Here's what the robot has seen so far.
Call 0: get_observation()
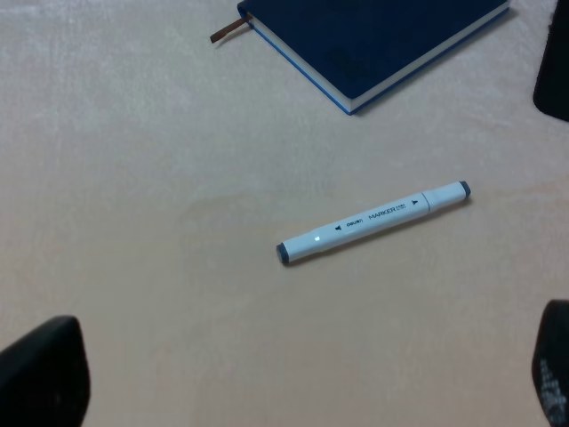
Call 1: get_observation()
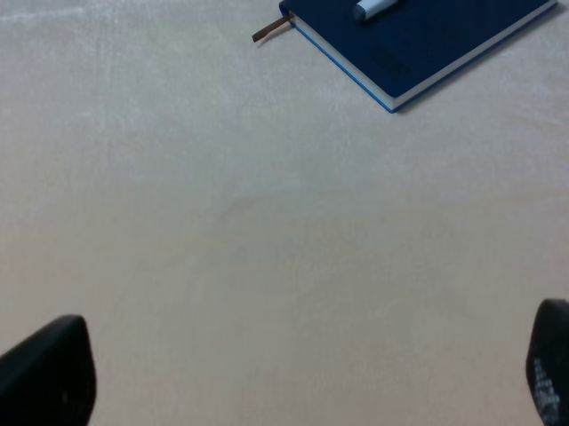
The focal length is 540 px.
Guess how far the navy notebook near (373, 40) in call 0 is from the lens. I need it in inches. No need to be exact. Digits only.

18

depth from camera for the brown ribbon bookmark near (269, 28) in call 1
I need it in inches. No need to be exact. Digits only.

19

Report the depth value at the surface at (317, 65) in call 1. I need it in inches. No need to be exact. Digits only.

18

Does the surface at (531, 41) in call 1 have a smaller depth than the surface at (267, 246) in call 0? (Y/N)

N.

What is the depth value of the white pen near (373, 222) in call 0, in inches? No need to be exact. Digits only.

15

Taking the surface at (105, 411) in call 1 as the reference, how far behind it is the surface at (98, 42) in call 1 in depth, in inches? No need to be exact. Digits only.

6

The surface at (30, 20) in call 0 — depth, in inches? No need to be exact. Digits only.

19

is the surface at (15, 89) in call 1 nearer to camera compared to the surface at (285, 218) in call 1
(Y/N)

N.

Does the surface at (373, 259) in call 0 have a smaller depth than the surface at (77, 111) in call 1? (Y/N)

Y.

